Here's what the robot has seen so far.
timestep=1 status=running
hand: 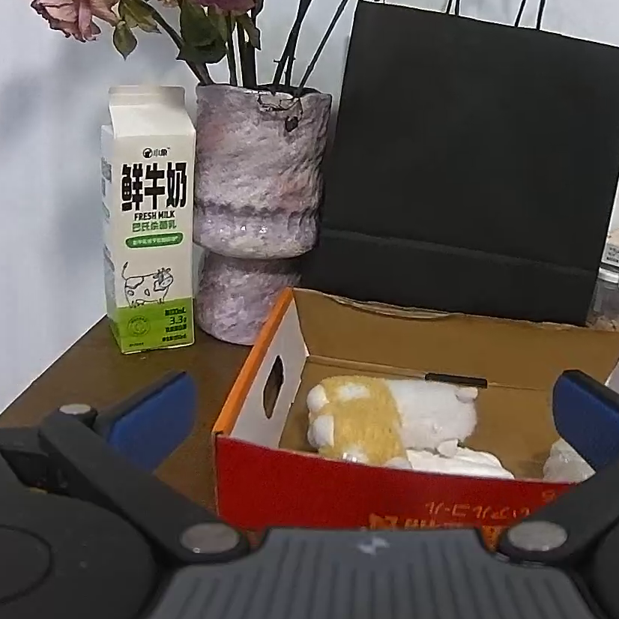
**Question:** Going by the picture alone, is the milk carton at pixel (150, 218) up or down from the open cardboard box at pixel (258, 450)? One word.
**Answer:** up

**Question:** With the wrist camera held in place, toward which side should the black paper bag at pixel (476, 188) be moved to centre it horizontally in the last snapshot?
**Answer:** left

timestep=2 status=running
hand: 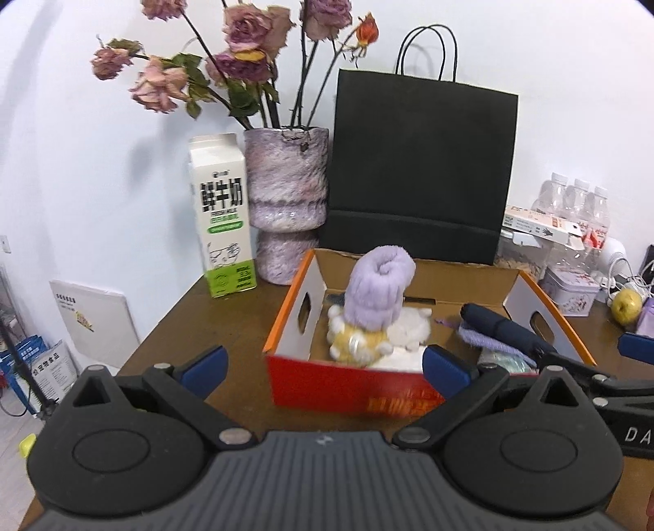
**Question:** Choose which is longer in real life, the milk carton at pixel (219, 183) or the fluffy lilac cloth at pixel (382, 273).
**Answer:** milk carton

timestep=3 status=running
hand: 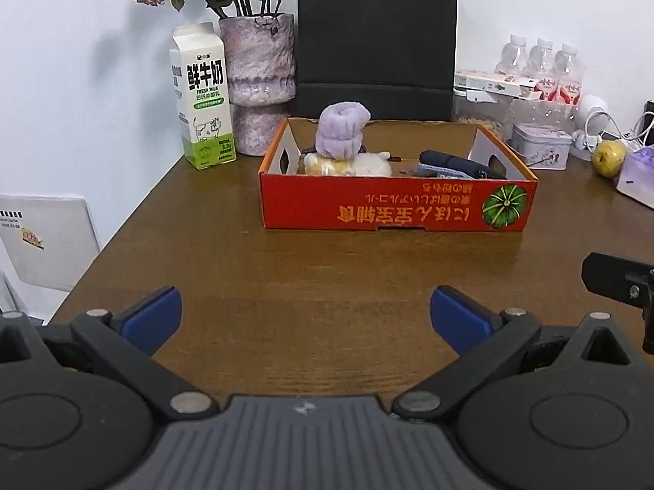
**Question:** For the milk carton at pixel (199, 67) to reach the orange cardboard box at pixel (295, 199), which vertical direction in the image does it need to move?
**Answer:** down

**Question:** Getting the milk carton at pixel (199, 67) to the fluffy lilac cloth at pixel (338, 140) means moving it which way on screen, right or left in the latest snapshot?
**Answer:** right

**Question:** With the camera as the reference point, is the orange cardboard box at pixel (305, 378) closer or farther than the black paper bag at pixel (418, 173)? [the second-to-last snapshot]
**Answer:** closer

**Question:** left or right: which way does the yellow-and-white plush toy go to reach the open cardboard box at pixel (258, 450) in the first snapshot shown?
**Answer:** left

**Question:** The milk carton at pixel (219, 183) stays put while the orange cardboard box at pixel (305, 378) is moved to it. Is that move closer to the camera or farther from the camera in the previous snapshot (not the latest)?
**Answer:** farther

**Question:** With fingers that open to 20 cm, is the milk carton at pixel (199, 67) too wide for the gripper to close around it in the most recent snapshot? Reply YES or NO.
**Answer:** NO

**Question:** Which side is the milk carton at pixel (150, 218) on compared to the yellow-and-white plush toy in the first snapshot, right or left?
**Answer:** left

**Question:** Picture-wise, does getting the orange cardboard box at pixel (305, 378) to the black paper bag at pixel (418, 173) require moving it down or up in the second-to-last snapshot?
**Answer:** up

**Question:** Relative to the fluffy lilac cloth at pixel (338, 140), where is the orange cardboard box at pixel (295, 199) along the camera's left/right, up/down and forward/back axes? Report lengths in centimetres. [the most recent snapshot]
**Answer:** left by 4.9, then down by 6.7, then back by 1.1

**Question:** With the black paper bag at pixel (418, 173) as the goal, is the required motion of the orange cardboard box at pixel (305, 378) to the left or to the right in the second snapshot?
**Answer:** right

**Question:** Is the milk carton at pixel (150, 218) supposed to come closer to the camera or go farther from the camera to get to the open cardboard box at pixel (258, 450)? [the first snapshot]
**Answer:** closer

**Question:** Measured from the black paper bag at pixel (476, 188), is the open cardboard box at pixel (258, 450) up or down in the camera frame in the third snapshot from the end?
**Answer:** down

